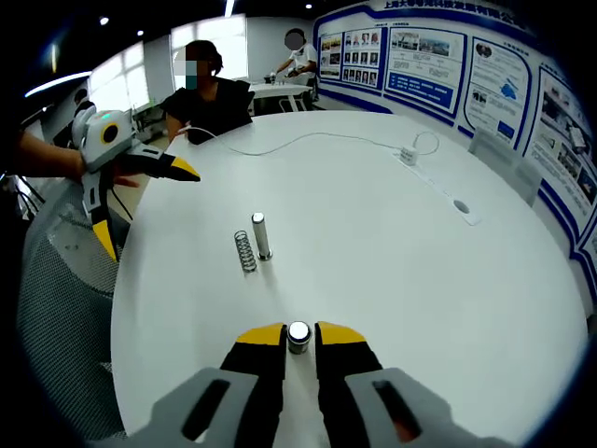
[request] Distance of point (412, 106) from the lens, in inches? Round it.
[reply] 71 in.
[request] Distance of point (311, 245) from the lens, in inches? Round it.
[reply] 9 in.
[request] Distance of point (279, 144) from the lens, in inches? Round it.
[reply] 17 in.
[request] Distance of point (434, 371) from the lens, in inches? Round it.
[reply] 5 in.
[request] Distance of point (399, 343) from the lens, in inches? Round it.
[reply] 6 in.
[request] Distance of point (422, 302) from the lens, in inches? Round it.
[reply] 7 in.
